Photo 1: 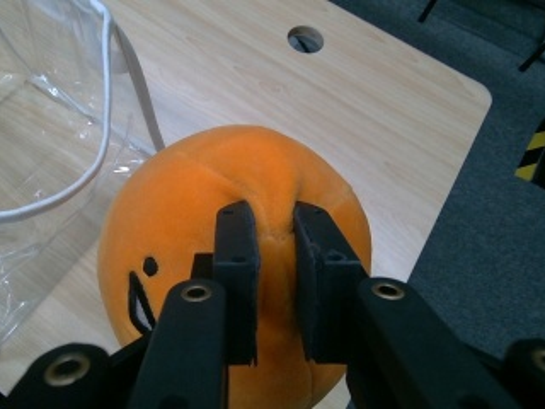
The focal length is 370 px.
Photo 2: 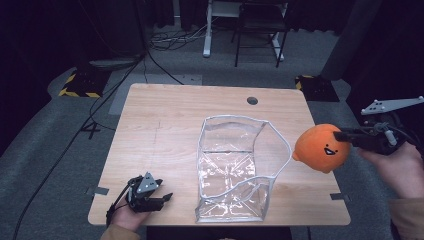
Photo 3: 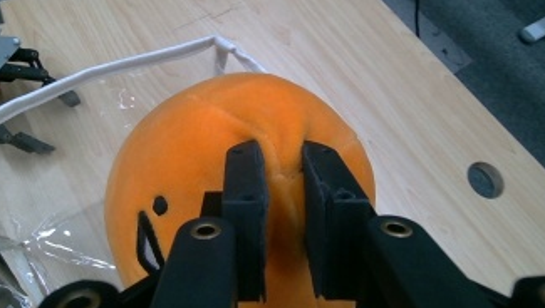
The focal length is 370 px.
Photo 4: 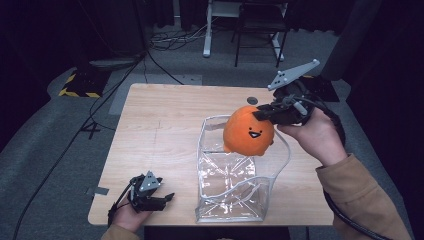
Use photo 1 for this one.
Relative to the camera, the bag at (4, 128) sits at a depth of 14.9 inches.
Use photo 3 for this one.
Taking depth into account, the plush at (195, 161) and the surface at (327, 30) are 18.4 inches apart.
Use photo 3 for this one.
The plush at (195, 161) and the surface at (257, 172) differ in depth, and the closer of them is the surface at (257, 172).
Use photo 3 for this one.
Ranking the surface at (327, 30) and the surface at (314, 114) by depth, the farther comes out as the surface at (327, 30).
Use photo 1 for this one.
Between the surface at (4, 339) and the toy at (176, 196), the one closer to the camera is the toy at (176, 196).
